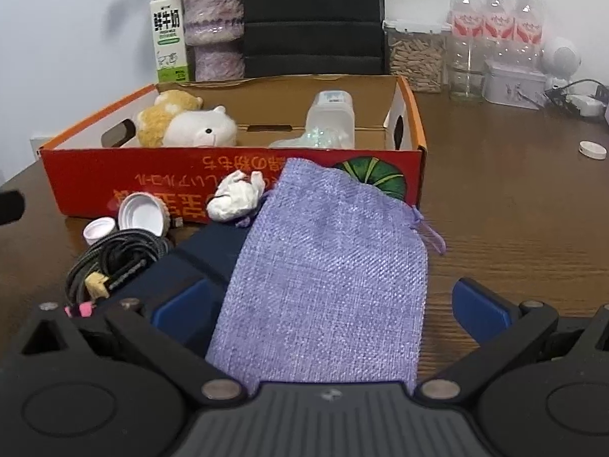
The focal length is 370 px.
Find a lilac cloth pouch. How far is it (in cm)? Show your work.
Position in the image: (327, 271)
Edge pixels: (237, 262), (423, 320)
Size in the image = sqrt((423 - 237)^2 + (320 - 262)^2) = 195 px
Real size: about 10.0 cm
Distance from the camera = focal length * real size / size in the image = 370 * 10.0 / 195 = 19.0 cm
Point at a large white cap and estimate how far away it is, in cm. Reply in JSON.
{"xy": [142, 213], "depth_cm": 26.1}
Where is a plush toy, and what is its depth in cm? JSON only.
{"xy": [187, 125], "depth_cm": 37.9}
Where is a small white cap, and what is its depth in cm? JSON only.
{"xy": [98, 230], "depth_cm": 26.7}
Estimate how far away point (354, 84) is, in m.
0.436
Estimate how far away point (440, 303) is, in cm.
21.3
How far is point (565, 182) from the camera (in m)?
0.341
